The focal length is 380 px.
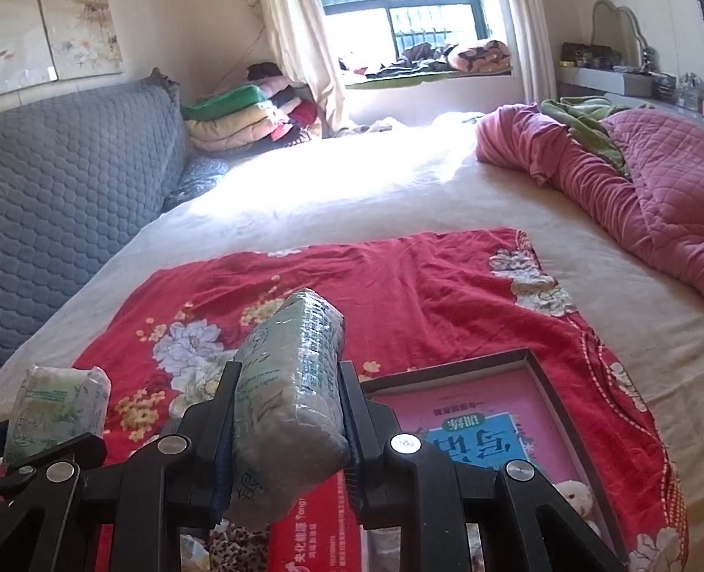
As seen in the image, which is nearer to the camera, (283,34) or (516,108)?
(516,108)

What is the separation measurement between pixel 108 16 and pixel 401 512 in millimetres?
2337

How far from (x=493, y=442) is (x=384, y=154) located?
126.4 centimetres

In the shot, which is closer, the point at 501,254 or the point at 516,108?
the point at 501,254

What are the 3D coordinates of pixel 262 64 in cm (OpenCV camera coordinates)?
(-62.4, -167.2, 245.0)

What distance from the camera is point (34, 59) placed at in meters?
0.876

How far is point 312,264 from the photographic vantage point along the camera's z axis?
2.490 feet

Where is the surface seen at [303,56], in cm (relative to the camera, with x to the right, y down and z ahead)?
(-29.1, -164.0, 234.5)

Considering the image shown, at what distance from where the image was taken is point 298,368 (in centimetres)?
9.7

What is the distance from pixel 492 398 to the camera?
42.6 centimetres

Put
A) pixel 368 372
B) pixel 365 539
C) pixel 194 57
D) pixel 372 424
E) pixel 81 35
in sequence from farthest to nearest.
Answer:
pixel 194 57 > pixel 81 35 > pixel 368 372 > pixel 365 539 > pixel 372 424

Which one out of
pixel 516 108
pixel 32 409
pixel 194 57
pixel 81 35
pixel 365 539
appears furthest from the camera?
pixel 194 57

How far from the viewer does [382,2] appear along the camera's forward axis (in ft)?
9.313

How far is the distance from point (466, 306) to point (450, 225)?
32.6 centimetres

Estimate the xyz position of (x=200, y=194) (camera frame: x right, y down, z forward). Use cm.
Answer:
(-60.5, -37.0, 141.0)

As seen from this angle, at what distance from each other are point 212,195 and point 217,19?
6.457ft

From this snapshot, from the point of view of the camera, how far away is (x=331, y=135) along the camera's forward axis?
257.3 centimetres

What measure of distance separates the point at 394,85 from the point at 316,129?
31.37 inches

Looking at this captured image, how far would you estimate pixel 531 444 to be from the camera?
1.181 ft

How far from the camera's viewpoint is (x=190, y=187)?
4.788 feet

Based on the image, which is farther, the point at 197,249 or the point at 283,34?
the point at 283,34

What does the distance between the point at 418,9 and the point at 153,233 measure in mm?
3353

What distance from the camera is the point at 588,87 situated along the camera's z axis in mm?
2193
